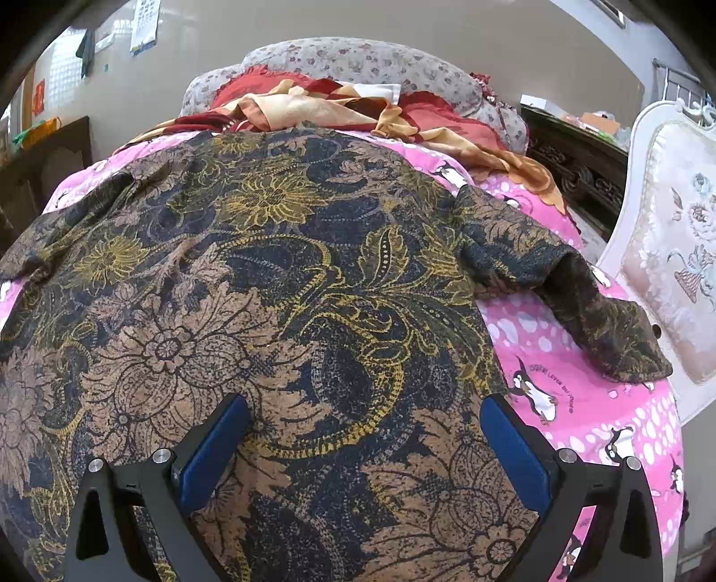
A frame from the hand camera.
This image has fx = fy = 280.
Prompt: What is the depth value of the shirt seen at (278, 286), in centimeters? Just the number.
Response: 15.9

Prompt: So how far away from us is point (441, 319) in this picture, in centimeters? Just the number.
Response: 16.5

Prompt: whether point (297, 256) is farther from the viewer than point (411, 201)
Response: No

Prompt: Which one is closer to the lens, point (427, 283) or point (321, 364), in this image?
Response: point (321, 364)

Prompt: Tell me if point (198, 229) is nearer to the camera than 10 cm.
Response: No

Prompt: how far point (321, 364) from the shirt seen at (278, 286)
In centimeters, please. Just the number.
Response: 5.8

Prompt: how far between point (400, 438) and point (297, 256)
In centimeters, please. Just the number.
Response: 12.6

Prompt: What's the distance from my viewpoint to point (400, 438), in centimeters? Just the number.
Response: 11.1

